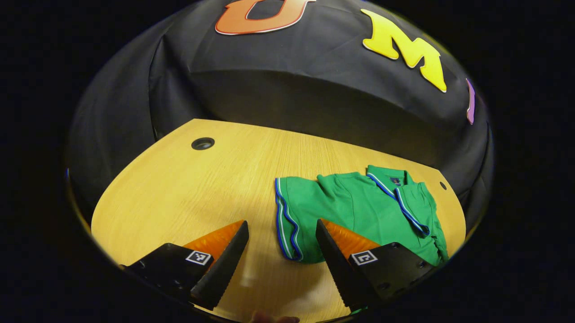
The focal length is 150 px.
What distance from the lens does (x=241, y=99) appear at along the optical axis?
0.304 meters

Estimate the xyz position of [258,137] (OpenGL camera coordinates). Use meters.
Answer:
(-0.065, 0.068, -0.318)

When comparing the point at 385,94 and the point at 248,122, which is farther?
the point at 248,122

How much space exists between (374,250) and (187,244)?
0.454 feet

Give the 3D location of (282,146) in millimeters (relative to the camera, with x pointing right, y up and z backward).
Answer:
(-9, 41, -303)

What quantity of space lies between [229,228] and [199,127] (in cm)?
31.9

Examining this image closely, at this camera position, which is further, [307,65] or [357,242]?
[307,65]

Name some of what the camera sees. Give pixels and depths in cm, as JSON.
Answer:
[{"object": "green polo shirt", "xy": [359, 207], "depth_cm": 19.3}, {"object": "blue-and-white striped cuff", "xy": [285, 224], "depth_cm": 15.7}, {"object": "wooden table", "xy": [180, 192], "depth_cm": 16.2}]

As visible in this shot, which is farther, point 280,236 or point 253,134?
point 253,134

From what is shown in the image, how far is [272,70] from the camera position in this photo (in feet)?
0.803

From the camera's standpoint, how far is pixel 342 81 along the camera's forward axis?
0.247 metres

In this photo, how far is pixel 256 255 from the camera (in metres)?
0.124

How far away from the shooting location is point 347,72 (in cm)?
23.1

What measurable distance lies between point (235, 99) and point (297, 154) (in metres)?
0.216

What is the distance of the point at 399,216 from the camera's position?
6.96 inches

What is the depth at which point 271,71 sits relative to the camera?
247 millimetres

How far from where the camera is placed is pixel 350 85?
0.251 meters

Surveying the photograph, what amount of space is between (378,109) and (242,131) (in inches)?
13.51
